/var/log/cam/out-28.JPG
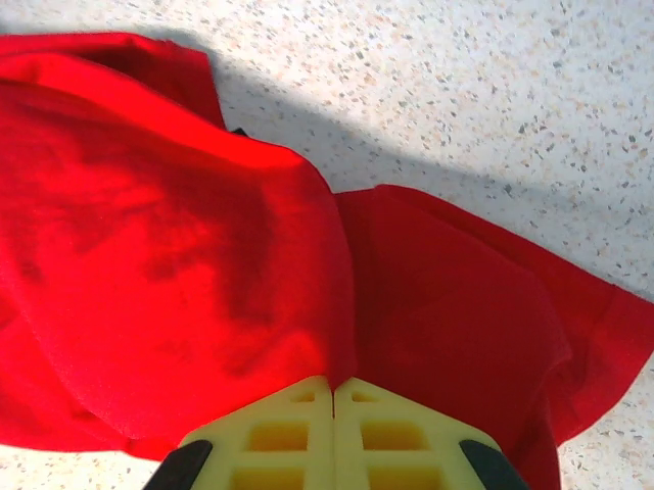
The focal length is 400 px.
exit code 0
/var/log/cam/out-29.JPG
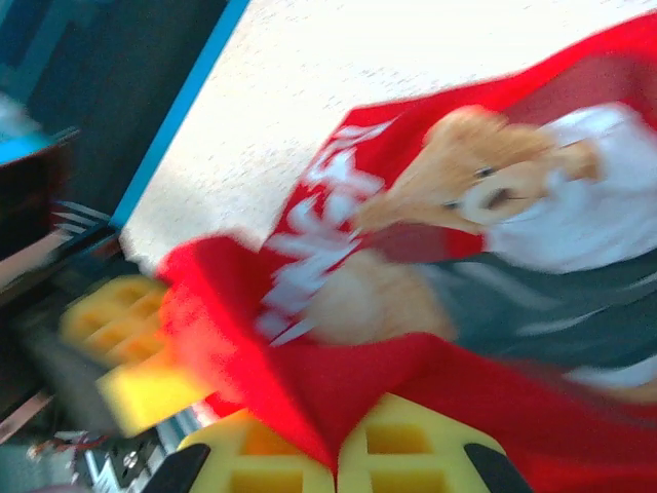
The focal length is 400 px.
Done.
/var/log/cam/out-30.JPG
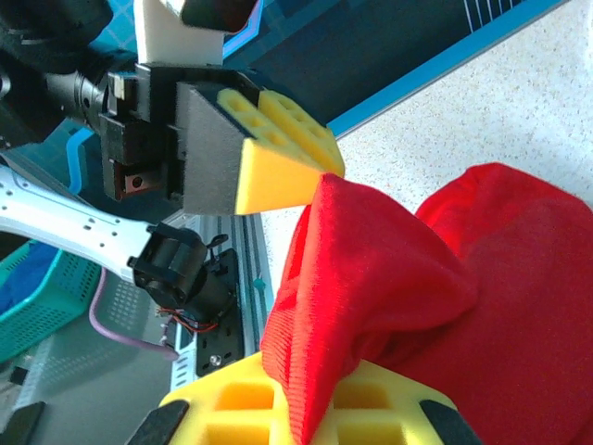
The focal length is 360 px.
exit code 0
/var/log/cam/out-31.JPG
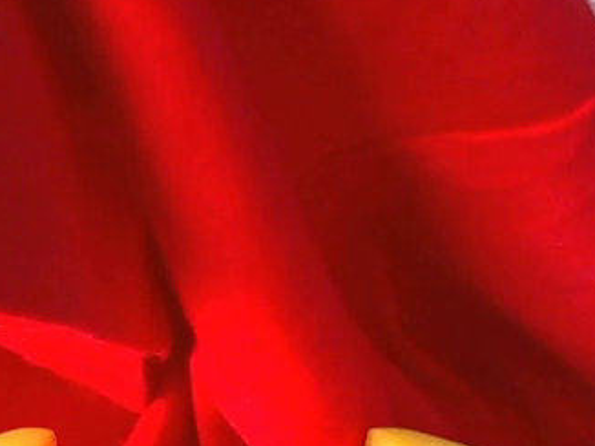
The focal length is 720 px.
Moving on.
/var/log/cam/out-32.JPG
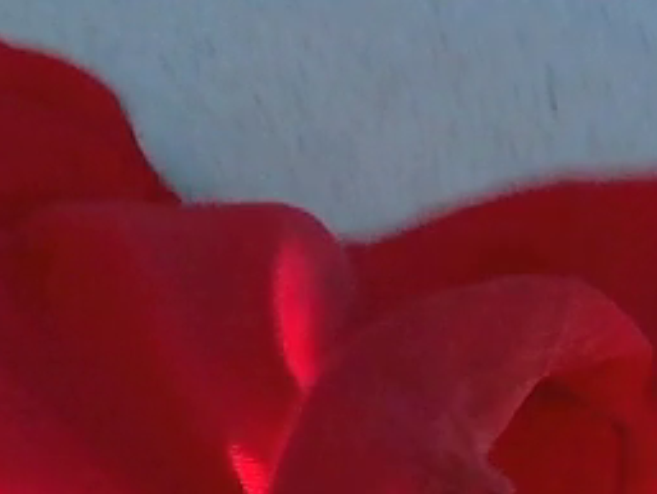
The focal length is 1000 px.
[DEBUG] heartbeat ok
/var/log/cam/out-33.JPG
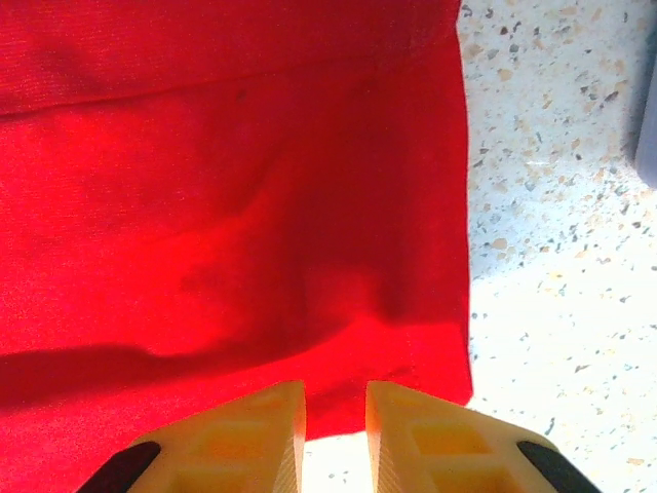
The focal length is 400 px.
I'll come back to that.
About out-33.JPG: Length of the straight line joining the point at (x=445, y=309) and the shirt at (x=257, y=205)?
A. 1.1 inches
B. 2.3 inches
B
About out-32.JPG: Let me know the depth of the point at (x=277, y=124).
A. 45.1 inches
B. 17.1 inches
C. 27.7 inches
B
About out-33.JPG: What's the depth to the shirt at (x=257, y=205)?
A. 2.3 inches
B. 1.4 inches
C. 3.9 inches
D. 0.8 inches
C
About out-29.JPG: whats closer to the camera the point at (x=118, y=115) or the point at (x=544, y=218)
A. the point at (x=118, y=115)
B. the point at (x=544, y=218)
B
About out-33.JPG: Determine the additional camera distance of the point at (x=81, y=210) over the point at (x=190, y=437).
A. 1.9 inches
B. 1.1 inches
B
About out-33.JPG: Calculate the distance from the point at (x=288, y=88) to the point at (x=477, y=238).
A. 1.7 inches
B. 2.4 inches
B
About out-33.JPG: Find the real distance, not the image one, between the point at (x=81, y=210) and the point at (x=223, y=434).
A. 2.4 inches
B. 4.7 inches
A
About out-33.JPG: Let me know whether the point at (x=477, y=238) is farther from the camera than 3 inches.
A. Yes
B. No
A
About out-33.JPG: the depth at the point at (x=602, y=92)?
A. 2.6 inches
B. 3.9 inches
B
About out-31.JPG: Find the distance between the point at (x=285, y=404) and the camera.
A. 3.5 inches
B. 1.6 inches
A
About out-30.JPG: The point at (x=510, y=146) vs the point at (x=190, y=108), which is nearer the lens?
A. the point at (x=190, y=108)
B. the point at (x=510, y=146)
A
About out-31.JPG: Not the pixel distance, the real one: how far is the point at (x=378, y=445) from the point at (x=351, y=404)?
0.2 inches.
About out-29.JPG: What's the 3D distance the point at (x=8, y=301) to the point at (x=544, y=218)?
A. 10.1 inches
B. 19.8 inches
A
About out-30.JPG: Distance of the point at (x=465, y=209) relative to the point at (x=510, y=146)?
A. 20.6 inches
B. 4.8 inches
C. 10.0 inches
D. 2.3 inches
B
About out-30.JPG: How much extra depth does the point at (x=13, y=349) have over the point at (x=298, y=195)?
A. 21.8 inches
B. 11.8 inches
A
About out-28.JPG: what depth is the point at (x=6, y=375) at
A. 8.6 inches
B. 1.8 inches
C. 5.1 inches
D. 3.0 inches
A
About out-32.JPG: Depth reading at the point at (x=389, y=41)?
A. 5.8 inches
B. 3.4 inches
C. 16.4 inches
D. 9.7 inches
C
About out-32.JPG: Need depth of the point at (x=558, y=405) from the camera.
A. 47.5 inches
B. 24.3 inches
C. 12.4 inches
C
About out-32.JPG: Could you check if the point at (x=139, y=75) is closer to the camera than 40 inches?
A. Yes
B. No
A
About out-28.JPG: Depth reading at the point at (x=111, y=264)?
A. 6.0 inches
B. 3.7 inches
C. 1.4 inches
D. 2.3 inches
A
